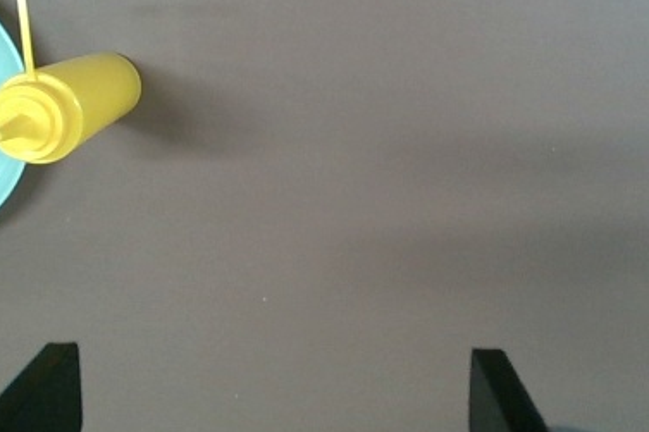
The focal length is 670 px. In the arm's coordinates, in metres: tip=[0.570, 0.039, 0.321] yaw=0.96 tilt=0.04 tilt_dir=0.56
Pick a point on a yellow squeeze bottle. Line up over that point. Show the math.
Yellow squeeze bottle: at (47, 109)
Spot straight below the gripper: (289, 144)
Gap right in the picture ≈ -0.116 m
Gap up in the picture ≈ 0.046 m
Picture right, in the arm's axes = (cos(yaw), sin(yaw)) = (cos(0.96), sin(0.96)) = (0.574, 0.819)
Picture up, in the arm's axes = (-sin(yaw), cos(yaw)) = (-0.819, 0.574)
Move = gap right · picture right + gap up · picture up = -0.116 · (0.574, 0.819) + 0.046 · (-0.819, 0.574) = (-0.104, -0.069) m
New position = tip + move = (0.570, 0.039) + (-0.104, -0.069) = (0.466, -0.030) m
Length of the move = √((-0.104)² + (-0.069)²) = 0.125 m
Lined up to begin with (within 0.02 m)? 0.125 ≥ 0.02, so no
